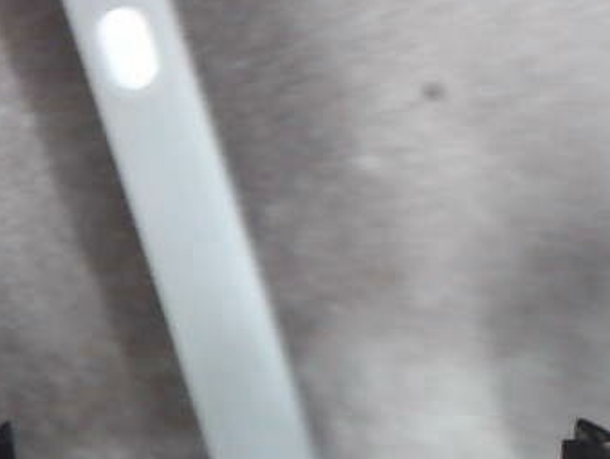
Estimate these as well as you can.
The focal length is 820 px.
camera depth of the spot at pixel x=553, y=250: 173 mm.
camera depth of the brush at x=190, y=288: 155 mm.
camera depth of the spot at pixel x=473, y=158: 176 mm.
